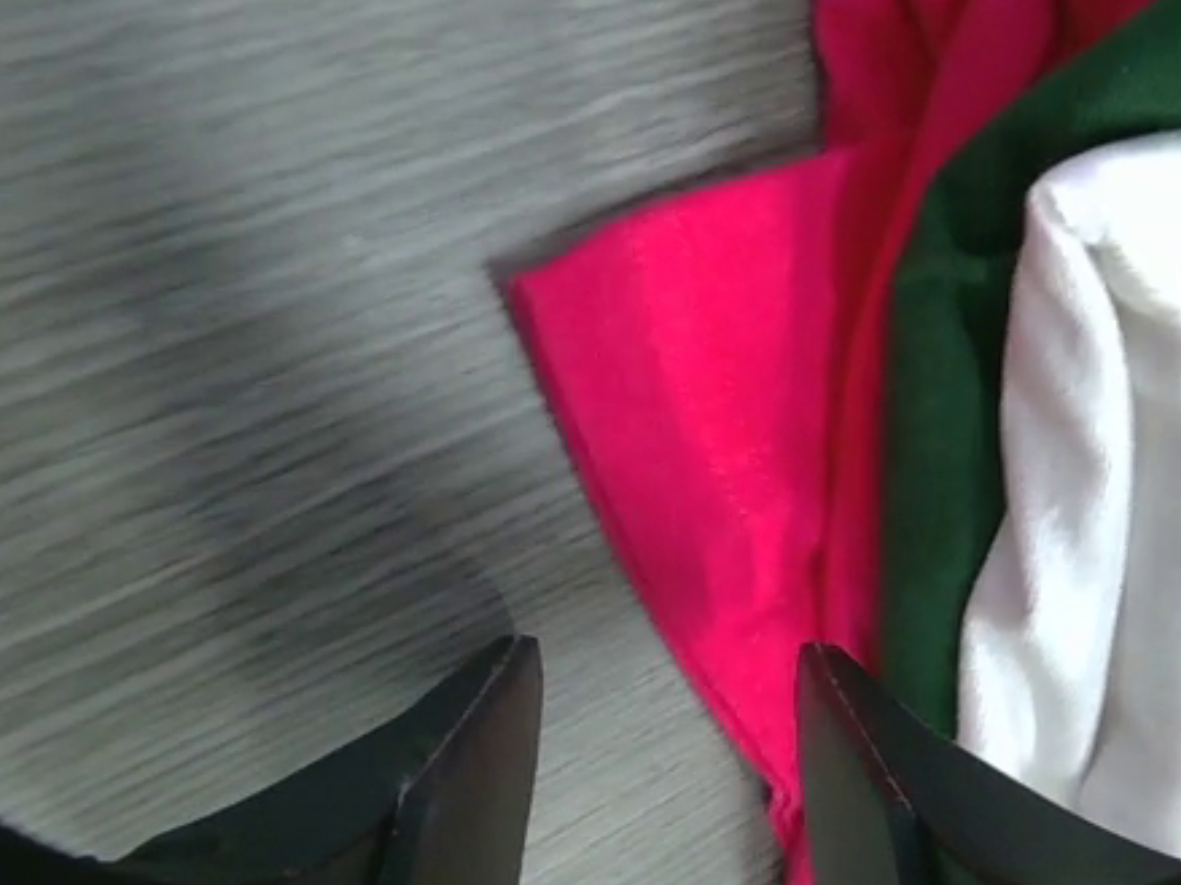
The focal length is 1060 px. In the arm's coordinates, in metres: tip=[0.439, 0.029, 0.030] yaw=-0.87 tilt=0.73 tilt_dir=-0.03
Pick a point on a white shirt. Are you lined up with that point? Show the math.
White shirt: at (1120, 520)
Going straight down, the gripper lands at: (610, 632)
Offset right in the picture ≈ 0.047 m
Offset up in the picture ≈ 0.026 m
Picture right, in the arm's axes = (cos(yaw), sin(yaw)) = (cos(-0.87), sin(-0.87)) = (0.645, -0.764)
Picture up, in the arm's axes = (-sin(yaw), cos(yaw)) = (0.764, 0.645)
Move = offset right × picture right + offset up × picture up = 0.047 × (0.645, -0.764) + 0.026 × (0.764, 0.645) = (0.050, -0.019) m
Target = tip + move = (0.439, 0.029) + (0.050, -0.019) = (0.489, 0.010) m
Distance to move = √(0.050² + (-0.019)²) = 0.053 m
Lined up (within 0.02 m)? 0.053 ≥ 0.02, so no
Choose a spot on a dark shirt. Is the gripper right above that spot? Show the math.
Dark shirt: at (948, 386)
Going straight down, the gripper lands at: (610, 632)
Offset right in the picture ≈ 0.038 m
Offset up in the picture ≈ 0.040 m
Picture right, in the arm's axes = (cos(yaw), sin(yaw)) = (cos(-0.87), sin(-0.87)) = (0.645, -0.764)
Picture up, in the arm's axes = (-sin(yaw), cos(yaw)) = (0.764, 0.645)
Move = offset right × picture right + offset up × picture up = 0.038 × (0.645, -0.764) + 0.040 × (0.764, 0.645) = (0.055, -0.003) m
Target = tip + move = (0.439, 0.029) + (0.055, -0.003) = (0.494, 0.026) m
Distance to move = √(0.055² + (-0.003)²) = 0.055 m
Lined up (within 0.02 m)? 0.055 ≥ 0.02, so no
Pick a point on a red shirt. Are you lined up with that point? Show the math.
Red shirt: at (690, 439)
Going straight down, the gripper lands at: (610, 632)
Offset right in the picture ≈ 0.009 m
Offset up in the picture ≈ 0.031 m
Picture right, in the arm's axes = (cos(yaw), sin(yaw)) = (cos(-0.87), sin(-0.87)) = (0.645, -0.764)
Picture up, in the arm's axes = (-sin(yaw), cos(yaw)) = (0.764, 0.645)
Move = offset right × picture right + offset up × picture up = 0.009 × (0.645, -0.764) + 0.031 × (0.764, 0.645) = (0.029, 0.013) m
Target = tip + move = (0.439, 0.029) + (0.029, 0.013) = (0.468, 0.042) m
Distance to move = √(0.029² + 0.013²) = 0.032 m
Lined up (within 0.02 m)? 0.032 ≥ 0.02, so no
